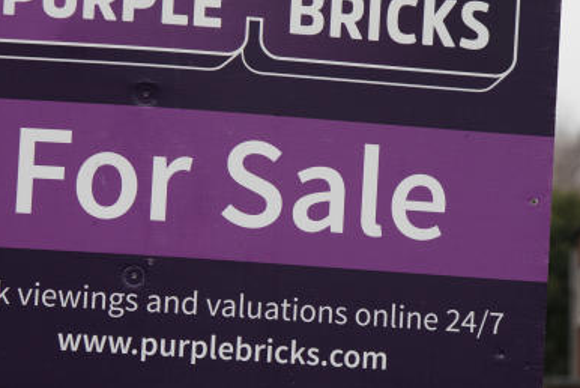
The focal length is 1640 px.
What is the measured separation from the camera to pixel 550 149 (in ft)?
12.5

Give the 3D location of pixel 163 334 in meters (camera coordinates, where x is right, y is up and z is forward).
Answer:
(-0.29, -0.32, 3.75)

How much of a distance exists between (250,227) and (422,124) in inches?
18.5

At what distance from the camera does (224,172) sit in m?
3.76

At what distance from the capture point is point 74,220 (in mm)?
3774

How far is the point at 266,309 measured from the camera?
376 cm

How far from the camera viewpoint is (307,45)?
3.85 metres

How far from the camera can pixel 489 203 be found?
3.83m

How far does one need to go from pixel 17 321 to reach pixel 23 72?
58cm

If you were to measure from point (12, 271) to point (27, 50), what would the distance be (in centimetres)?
52

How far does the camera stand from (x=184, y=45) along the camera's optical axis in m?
3.83

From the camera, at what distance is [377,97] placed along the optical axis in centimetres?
385

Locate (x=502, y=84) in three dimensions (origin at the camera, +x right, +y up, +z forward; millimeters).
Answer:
(499, 255, 3870)

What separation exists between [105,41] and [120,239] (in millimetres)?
470

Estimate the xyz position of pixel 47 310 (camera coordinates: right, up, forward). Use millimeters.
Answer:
(-558, -267, 3743)

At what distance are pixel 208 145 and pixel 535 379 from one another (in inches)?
36.7

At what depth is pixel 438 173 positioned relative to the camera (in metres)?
3.81

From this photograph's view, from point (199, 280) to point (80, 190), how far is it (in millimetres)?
344
